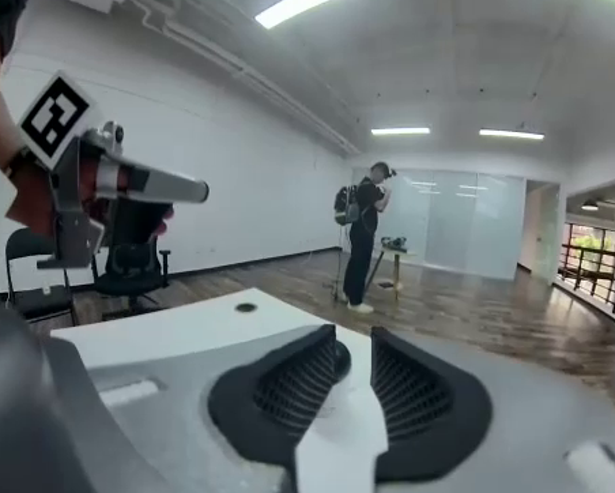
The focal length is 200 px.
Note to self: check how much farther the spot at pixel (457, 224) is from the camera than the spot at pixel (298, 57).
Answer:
1.53 meters
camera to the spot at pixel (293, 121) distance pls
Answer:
3.40 meters
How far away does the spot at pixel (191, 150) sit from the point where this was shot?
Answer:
2.31 meters
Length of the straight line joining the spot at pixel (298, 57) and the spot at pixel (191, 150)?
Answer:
1.75 meters
